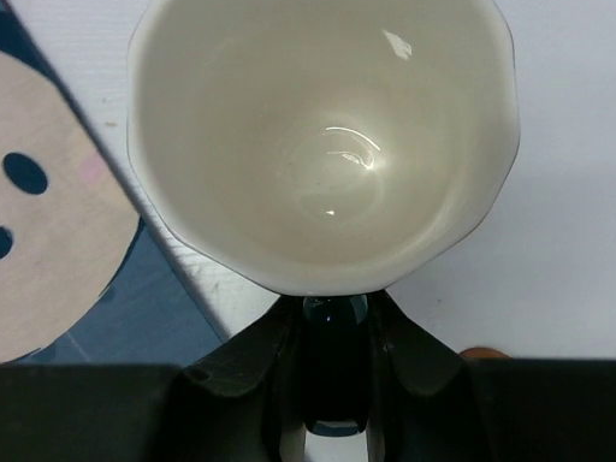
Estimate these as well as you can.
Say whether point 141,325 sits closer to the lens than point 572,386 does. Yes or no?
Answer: no
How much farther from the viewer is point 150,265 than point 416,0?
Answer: Roughly 0.107 m.
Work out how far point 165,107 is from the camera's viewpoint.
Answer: Approximately 0.101 m.
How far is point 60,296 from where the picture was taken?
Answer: It's roughly 0.203 m from the lens.
